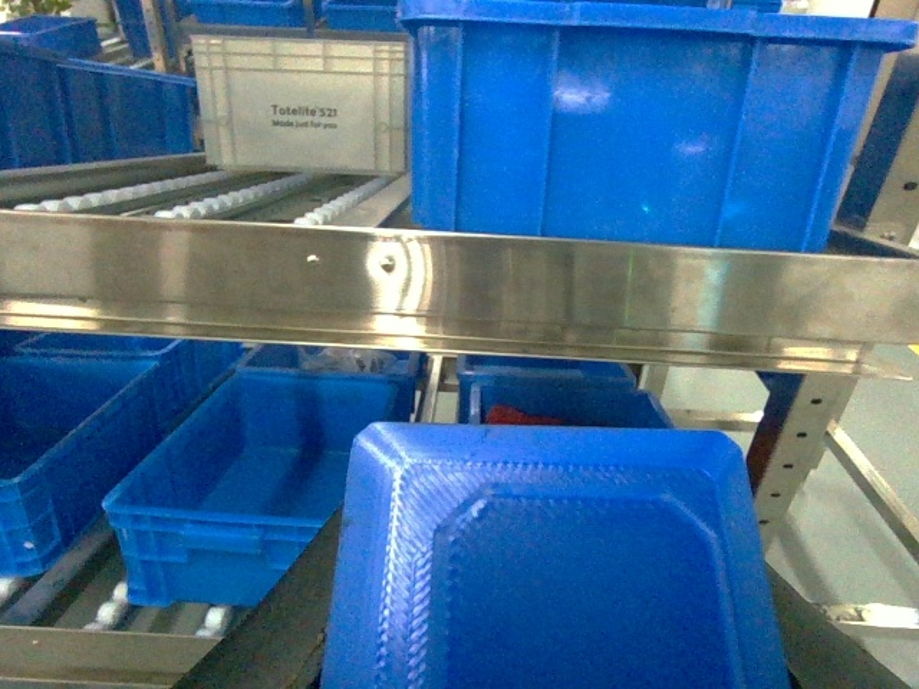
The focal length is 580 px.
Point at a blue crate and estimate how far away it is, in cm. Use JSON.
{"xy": [547, 559], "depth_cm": 6.4}
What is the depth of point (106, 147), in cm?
100.3
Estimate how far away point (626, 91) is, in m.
0.401
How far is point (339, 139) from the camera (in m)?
1.047
